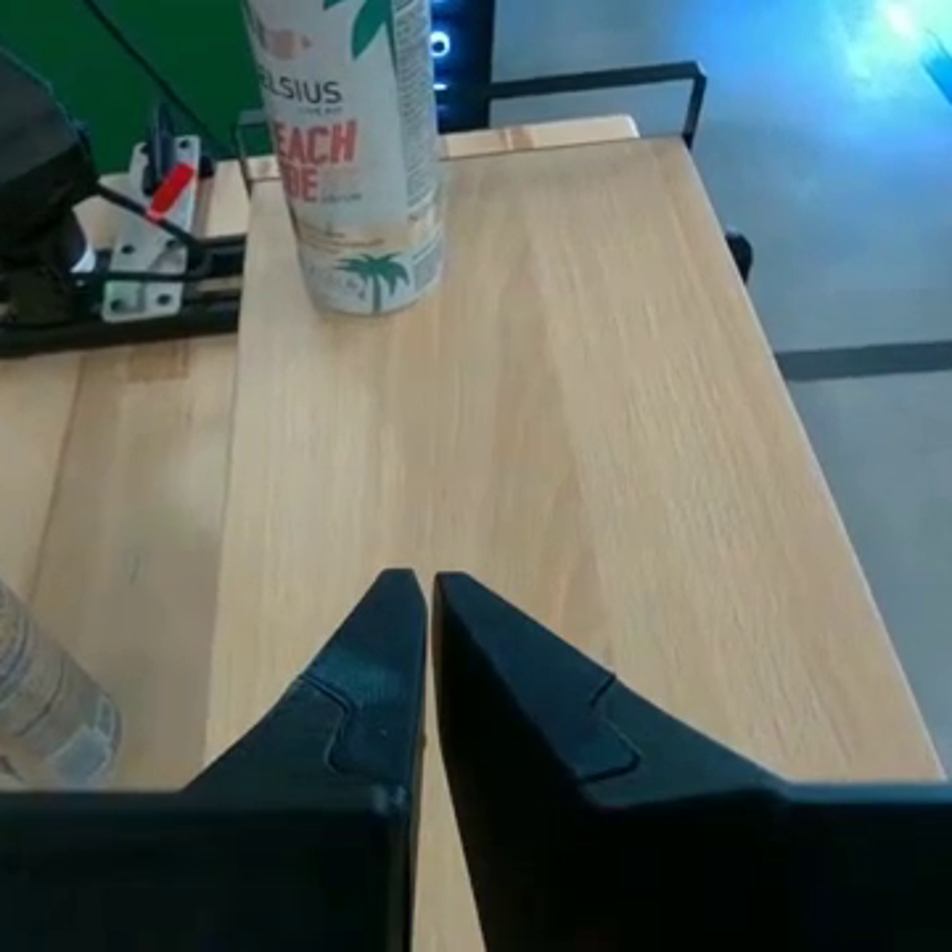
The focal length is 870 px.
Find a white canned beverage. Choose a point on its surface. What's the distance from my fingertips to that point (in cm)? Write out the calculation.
Where the fingertips would meet: at (444, 616), depth ≈ 10.9 cm
White canned beverage: at (339, 48), depth ≈ 25.2 cm
Ahead = object depth − fingertip depth = 25.2 − 10.9 = 14.3 cm
Right of the fingertips ≈ -1.7 cm
Down from the fingertips ≈ -14.2 cm
Straight-line distance = √(ahead² + right² + down²) = √(14.3² + (-1.7)² + (-14.2)²) = 20.2 cm
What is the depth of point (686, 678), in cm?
24.1
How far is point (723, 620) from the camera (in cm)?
25.0
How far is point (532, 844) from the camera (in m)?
0.07
